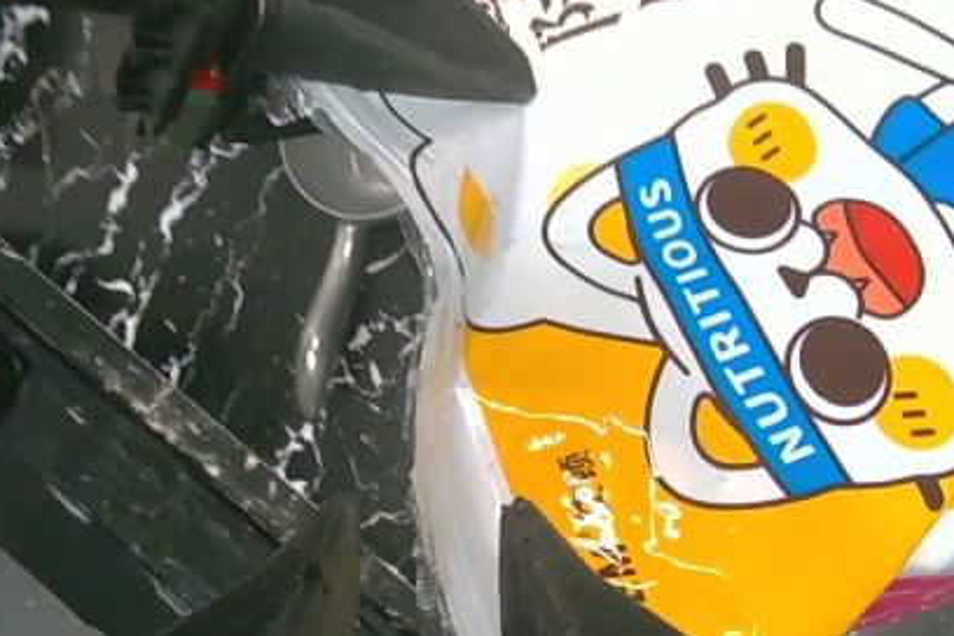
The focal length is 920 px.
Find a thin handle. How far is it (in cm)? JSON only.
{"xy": [323, 335], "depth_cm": 42.4}
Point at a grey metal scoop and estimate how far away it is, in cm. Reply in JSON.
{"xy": [333, 176], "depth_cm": 43.1}
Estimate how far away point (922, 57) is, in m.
0.246
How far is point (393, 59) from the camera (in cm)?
20.9
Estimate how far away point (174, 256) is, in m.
0.490
